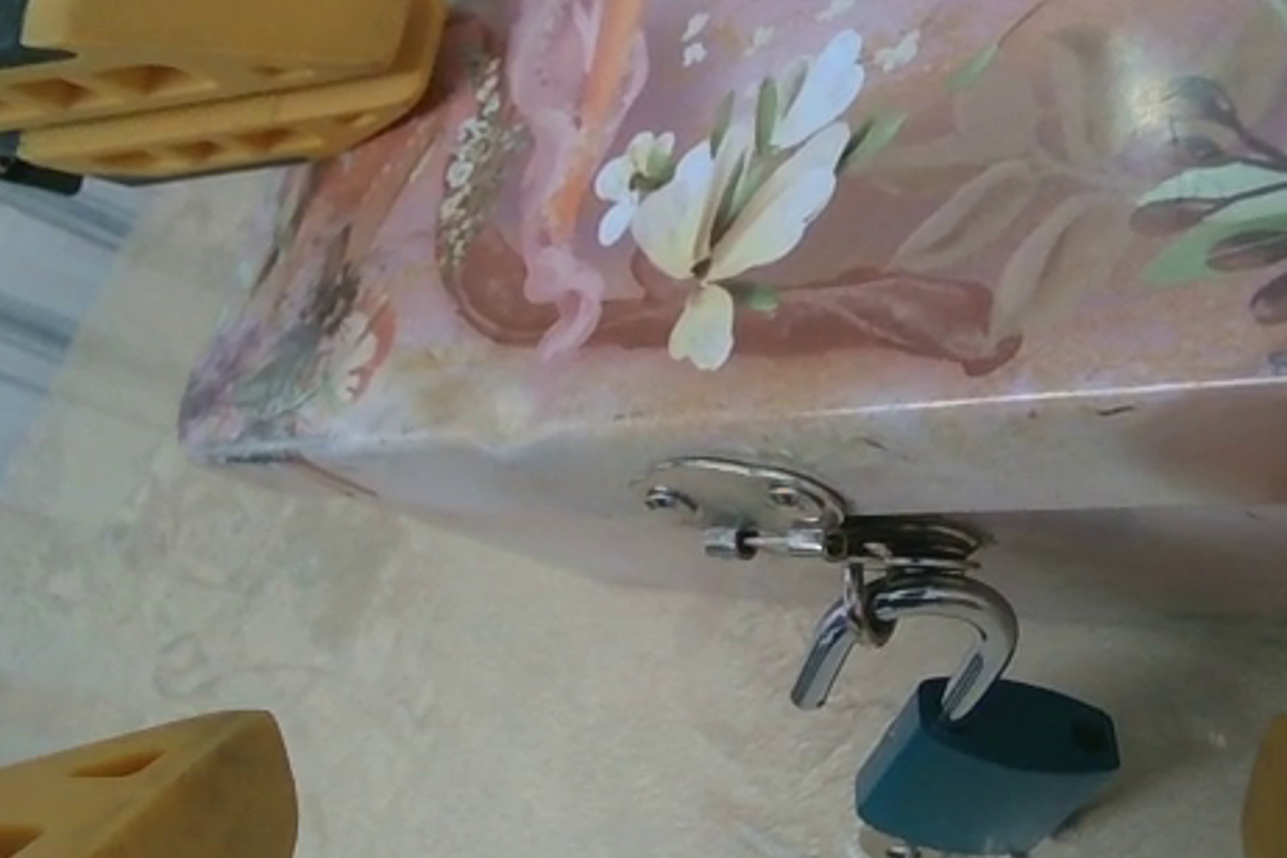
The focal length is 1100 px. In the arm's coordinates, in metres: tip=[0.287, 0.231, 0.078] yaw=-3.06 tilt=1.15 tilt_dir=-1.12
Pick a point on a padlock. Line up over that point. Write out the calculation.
Padlock: at (987, 759)
Going straight down, the gripper lands at: (1111, 853)
Error right in the image ≈ -0.001 m
Error up in the image ≈ 0.007 m
Image right, in the arm's axes = (cos(yaw), sin(yaw)) = (cos(-3.06), sin(-3.06)) = (-0.997, -0.082)
Image up, in the arm's axes = (-sin(yaw), cos(yaw)) = (0.082, -0.997)
Move = error right × image right + error up × image up = -0.001 × (-0.997, -0.082) + 0.007 × (0.082, -0.997) = (0.002, -0.007) m
New position = tip + move = (0.287, 0.231) + (0.002, -0.007) = (0.289, 0.224) m
Distance to move = √(0.002² + (-0.007)²) = 0.007 m
Lined up already (within 0.02 m)? 0.007 < 0.02, so yes
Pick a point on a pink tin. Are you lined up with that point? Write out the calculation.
Pink tin: at (1129, 129)
Going straight down, the gripper lands at: (1111, 853)
Error right in the image ≈ 0.047 m
Error up in the image ≈ 0.030 m
Image right, in the arm's axes = (cos(yaw), sin(yaw)) = (cos(-3.06), sin(-3.06)) = (-0.997, -0.082)
Image up, in the arm's axes = (-sin(yaw), cos(yaw)) = (0.082, -0.997)
Move = error right × image right + error up × image up = 0.047 × (-0.997, -0.082) + 0.030 × (0.082, -0.997) = (-0.044, -0.034) m
New position = tip + move = (0.287, 0.231) + (-0.044, -0.034) = (0.243, 0.197) m
Distance to move = √((-0.044)² + (-0.034)²) = 0.056 m
Lined up (within 0.02 m)? 0.056 ≥ 0.02, so no
